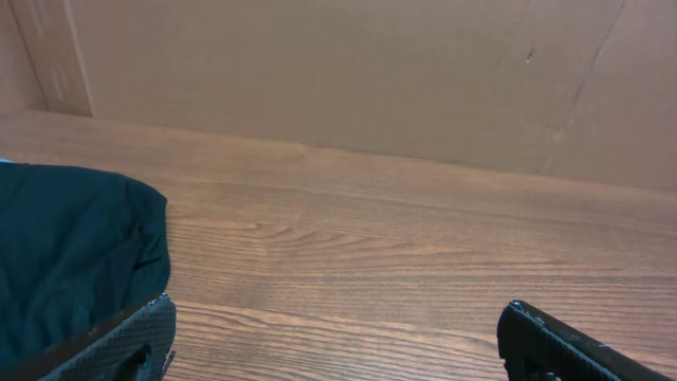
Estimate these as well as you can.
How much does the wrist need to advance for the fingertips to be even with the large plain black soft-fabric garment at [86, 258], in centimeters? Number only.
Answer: 16.4
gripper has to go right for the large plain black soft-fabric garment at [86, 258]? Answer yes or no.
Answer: no
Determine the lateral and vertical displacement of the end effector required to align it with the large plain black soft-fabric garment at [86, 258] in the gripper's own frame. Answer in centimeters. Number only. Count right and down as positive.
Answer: [-21.6, 10.7]
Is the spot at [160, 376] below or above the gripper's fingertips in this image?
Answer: below
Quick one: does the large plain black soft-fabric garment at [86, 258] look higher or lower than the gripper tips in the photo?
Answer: higher
